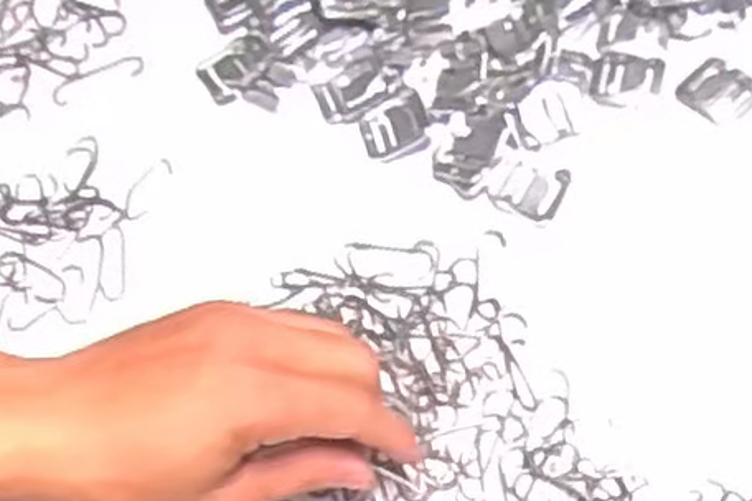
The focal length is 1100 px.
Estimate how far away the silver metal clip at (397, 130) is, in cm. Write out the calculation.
Endpoints: (363, 141), (426, 118)
Physical size: about 3.3 cm
Size in pixels = sqrt((426 - 363)^2 + (141 - 118)^2) = 67 px
Distance from the camera = focal length * physical size / size in pixels = 1100 * 3.3 / 67 = 54.2 cm
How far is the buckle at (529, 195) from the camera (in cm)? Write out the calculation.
Endpoints: (486, 182), (571, 182)
Physical size: about 3.9 cm
Size in pixels = 571 - 486 = 85 px
Distance from the camera = focal length * physical size / size in pixels = 1100 * 3.9 / 85 = 50.5 cm
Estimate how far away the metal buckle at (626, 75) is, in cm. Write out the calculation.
Endpoints: (591, 76), (663, 76)
Physical size: about 3.5 cm
Size in pixels = 663 - 591 = 72 px
Distance from the camera = focal length * physical size / size in pixels = 1100 * 3.5 / 72 = 53.5 cm
